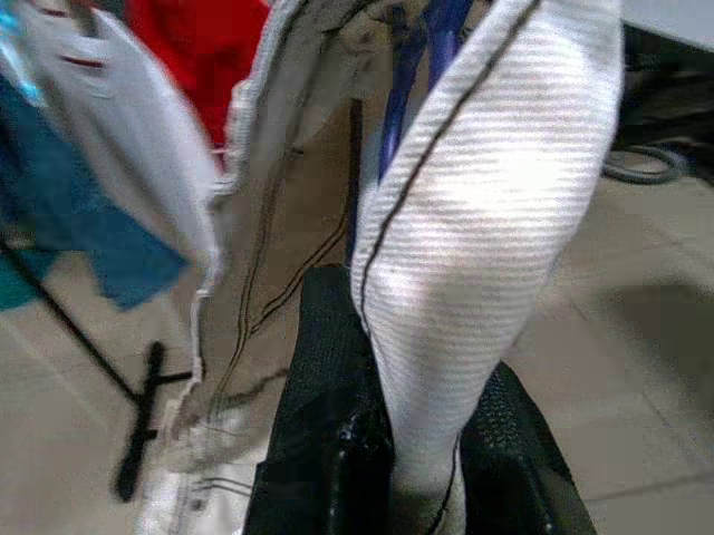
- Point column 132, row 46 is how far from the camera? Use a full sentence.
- The distance between the lens and point column 132, row 46 is 0.459 m.
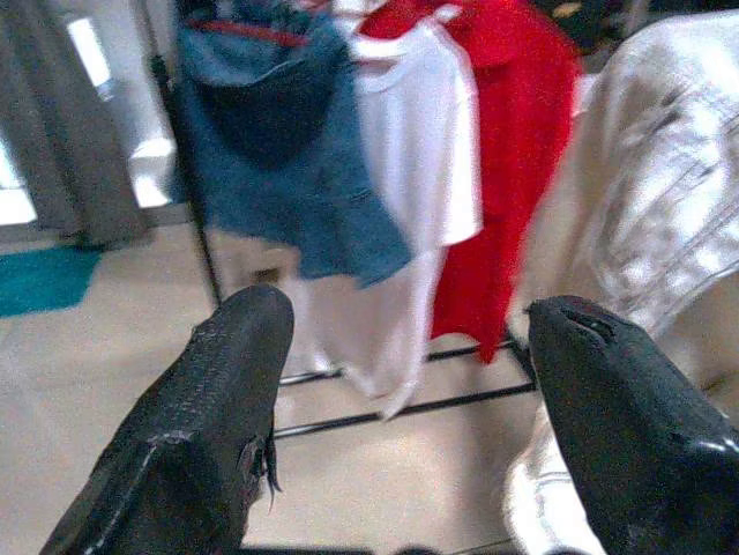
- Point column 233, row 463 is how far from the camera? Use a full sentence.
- The distance between the lens and point column 233, row 463 is 0.067 m.
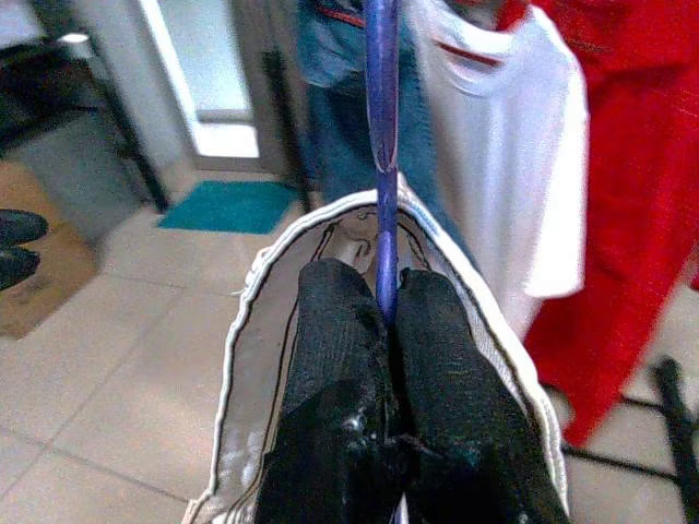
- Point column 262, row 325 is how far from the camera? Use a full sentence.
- The distance between the lens and point column 262, row 325 is 0.141 m.
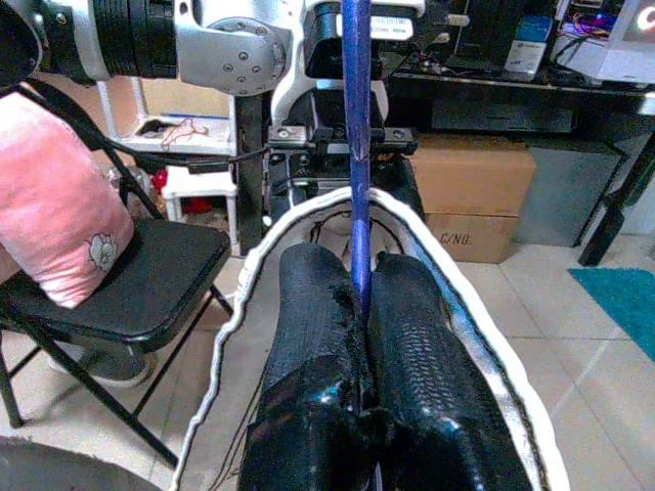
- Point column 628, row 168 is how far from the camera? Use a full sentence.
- The distance between the lens and point column 628, row 168 is 1.413 m.
